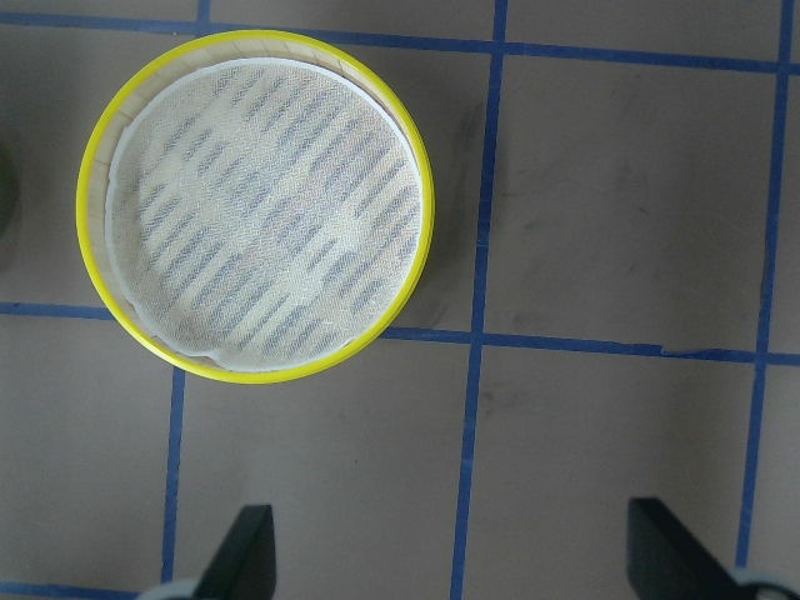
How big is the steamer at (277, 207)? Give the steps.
True size ≈ 22.6 cm
Edge pixels: (75, 207), (434, 207)
Apparent size = 434 - 75 = 359 px
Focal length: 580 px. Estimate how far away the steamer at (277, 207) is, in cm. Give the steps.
Depth = focal length * true size / apparent size = 580 * 22.6 / 359 = 36.5 cm
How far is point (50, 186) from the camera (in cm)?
47.3
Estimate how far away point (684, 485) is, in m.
0.481
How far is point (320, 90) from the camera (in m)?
0.380
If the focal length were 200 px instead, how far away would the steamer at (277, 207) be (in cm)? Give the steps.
Depth = focal length * true size / apparent size = 200 * 22.6 / 359 = 12.6 cm
